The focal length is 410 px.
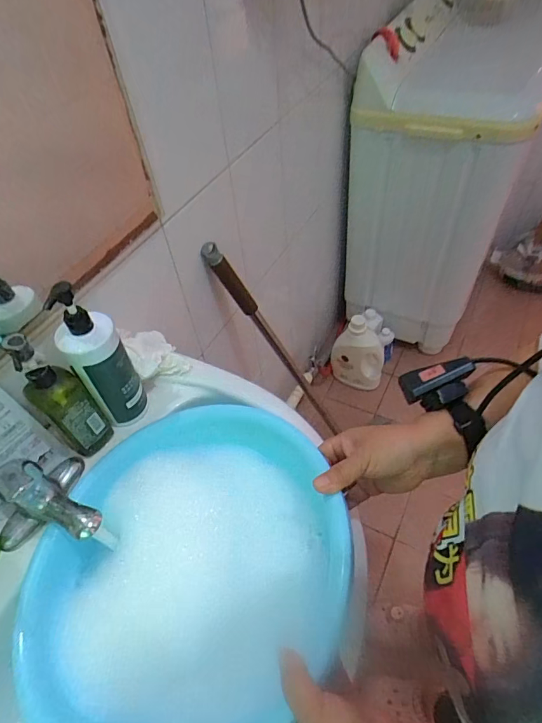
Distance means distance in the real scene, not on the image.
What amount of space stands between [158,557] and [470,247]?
4.132 ft

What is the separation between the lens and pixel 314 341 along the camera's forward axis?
1604mm

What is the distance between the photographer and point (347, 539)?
0.456 meters

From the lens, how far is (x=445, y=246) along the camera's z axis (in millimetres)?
1294

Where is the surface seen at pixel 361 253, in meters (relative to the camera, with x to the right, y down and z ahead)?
(0.286, -0.340, 1.331)

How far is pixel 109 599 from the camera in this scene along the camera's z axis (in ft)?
1.430

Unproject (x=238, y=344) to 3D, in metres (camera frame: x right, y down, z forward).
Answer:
(-0.093, -0.046, 1.169)

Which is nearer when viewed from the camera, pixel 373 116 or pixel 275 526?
pixel 275 526

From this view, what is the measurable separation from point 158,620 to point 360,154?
1.084 meters

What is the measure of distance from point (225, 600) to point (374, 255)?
3.757ft

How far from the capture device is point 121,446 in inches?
20.91

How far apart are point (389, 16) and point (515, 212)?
3.050 ft

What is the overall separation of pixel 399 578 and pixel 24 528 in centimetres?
99.8

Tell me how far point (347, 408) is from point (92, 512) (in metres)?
1.222

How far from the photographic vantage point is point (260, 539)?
18.66 inches

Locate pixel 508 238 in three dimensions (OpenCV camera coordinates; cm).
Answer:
(99.8, -51.5, 177.1)

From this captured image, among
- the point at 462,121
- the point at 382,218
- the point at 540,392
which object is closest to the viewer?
the point at 540,392

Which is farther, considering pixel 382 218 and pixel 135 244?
pixel 382 218

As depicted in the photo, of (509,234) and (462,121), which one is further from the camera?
(509,234)

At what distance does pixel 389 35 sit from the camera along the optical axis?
0.995m

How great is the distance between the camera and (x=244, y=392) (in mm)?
605

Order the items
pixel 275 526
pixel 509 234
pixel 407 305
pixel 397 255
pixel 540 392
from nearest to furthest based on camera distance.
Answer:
pixel 540 392, pixel 275 526, pixel 397 255, pixel 407 305, pixel 509 234

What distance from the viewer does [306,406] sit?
1.353 meters
